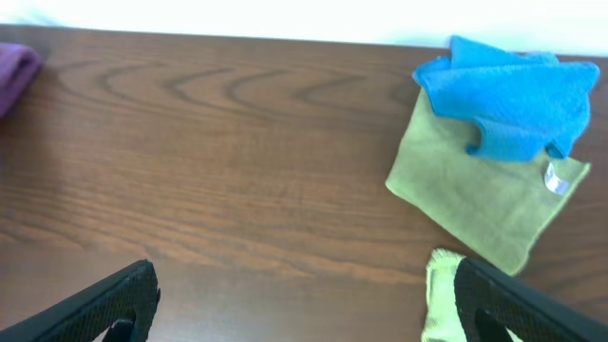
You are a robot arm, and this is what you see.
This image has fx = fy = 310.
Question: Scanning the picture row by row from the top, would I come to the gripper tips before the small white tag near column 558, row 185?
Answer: no

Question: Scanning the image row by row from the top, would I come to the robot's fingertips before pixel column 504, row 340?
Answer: yes

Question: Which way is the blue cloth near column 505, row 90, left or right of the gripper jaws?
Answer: right

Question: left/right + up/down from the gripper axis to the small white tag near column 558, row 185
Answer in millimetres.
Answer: 308 mm to the right and 100 mm down

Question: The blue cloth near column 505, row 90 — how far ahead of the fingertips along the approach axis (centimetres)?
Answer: approximately 32.2 cm

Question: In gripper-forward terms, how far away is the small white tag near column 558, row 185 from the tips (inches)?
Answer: approximately 10.1 in

